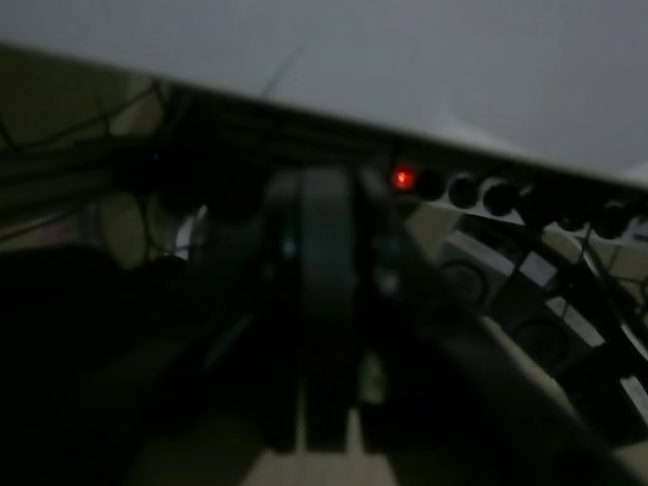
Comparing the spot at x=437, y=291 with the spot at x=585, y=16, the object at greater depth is the spot at x=585, y=16.
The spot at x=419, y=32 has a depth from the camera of 13.0 cm.
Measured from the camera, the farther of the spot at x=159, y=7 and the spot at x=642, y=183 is the spot at x=159, y=7.
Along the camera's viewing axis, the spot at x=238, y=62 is 14.4 cm out.
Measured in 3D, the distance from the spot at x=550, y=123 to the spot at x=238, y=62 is 6.6 cm.
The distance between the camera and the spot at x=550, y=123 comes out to 12.5 cm.
